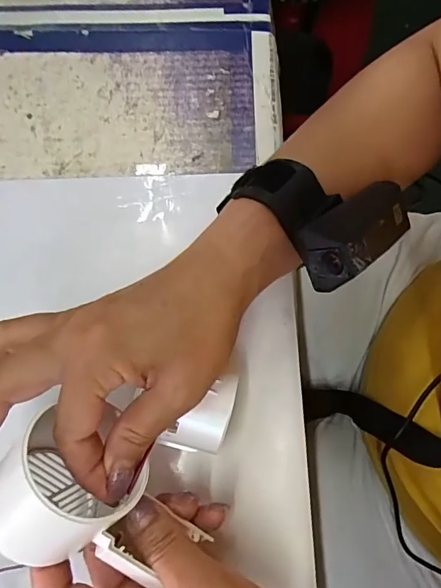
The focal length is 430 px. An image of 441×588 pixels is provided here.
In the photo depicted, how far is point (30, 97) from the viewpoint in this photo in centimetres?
32.5

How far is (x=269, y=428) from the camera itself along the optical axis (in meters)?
0.274

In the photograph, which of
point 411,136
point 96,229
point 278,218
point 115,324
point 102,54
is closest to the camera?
point 115,324

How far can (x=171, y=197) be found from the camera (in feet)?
0.995

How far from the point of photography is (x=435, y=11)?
132.3 cm

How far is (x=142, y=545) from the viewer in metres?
0.208

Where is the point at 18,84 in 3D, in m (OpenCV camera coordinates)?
(-0.151, -0.157, 0.328)

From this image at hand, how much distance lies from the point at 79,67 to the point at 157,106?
67mm

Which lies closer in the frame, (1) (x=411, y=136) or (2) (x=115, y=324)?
(2) (x=115, y=324)

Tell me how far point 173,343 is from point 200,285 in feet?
0.099

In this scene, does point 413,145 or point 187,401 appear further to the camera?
point 413,145

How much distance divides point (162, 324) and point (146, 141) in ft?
0.599

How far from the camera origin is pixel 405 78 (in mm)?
256

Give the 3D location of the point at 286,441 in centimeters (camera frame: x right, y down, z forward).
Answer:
(4.2, 9.3, 27.3)

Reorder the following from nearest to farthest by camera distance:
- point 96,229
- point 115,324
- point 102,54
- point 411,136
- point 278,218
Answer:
1. point 115,324
2. point 278,218
3. point 411,136
4. point 96,229
5. point 102,54

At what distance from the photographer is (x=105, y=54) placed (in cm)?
33.3

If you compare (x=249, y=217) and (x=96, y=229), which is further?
(x=96, y=229)

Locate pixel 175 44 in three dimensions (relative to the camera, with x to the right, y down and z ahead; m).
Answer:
(-0.035, -0.192, 0.334)

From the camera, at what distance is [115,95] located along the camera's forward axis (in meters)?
0.325

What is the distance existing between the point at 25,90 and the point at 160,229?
15.5cm

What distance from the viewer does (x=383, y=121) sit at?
0.254m

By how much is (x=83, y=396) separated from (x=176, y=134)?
21.1cm

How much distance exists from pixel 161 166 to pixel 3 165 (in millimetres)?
111
